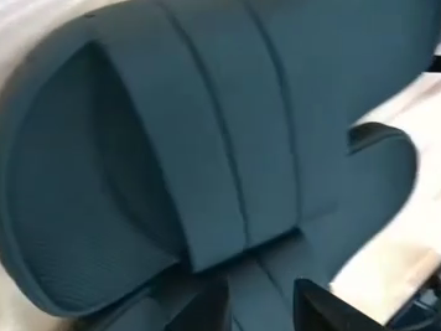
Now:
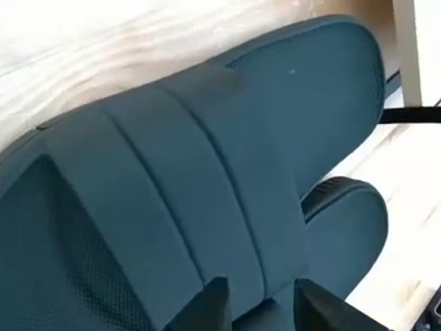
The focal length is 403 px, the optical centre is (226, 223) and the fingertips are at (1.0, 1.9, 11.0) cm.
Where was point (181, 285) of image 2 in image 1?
[218, 204]
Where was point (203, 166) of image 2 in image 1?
[259, 75]
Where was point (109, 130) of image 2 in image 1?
[164, 23]
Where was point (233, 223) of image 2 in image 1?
[278, 143]
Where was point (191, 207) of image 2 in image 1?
[240, 118]
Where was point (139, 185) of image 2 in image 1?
[191, 84]
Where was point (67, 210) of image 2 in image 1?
[110, 105]
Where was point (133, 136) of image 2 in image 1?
[189, 32]
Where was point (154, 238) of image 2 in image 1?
[199, 147]
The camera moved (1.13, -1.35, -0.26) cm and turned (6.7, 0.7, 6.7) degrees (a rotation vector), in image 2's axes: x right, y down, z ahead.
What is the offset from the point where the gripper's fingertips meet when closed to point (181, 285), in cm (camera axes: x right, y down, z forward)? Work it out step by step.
Same point in image 1: (218, 204)
Lens distortion: small
Corrected for the turn = (218, 204) rotated by (-6.7, -0.7, -6.7) degrees = (214, 252)
Shift in x = 214 - 181 = 33 px
Pixels from centre = 214 - 226 = -12 px
Depth = (focal length × move right - pixels from centre × move ahead) / shift = (403 × 1.13 - (-12) × (-0.26)) / 33 = (455.39 - 3.12) / 33 = 452.27 / 33 = 13.7 cm
Right of the camera = (x - centre x) × depth / focal length = (181 - 226) × 13.7 / 403 = -1.5 cm
Down from the camera = (y - centre y) × depth / focal length = (285 - 223) × 13.7 / 403 = 2.1 cm
From the fingertips = (right, down, depth) - fingertips = (-1.5, 2.1, 13.7) - (1.0, 1.9, 11.0) = (-2.5, 0.2, 2.7) cm
If I closed now, would that point be between the fingertips? no
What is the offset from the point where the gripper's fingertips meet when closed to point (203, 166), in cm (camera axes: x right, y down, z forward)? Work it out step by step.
Same point in image 1: (259, 75)
Lens distortion: small
Corrected for the turn = (259, 75) rotated by (-6.7, -0.7, -6.7) degrees = (239, 124)
Shift in y = 124 - 166 = -42 px
Pixels from centre = 124 - 223 = -99 px
Depth = (focal length × move down - pixels from centre × move ahead) / shift = (403 × (-1.35) - (-99) × (-0.26)) / (-42) = (-544.05 - 25.74) / (-42) = -569.79 / (-42) = 13.6 cm
Right of the camera = (x - centre x) × depth / focal length = (203 - 226) × 13.6 / 403 = -0.8 cm
Down from the camera = (y - centre y) × depth / focal length = (166 - 223) × 13.6 / 403 = -1.9 cm
From the fingertips = (right, down, depth) - fingertips = (-0.8, -1.9, 13.6) - (1.0, 1.9, 11.0) = (-1.8, -3.8, 2.6) cm
If I closed now, would that point be between the fingertips? no
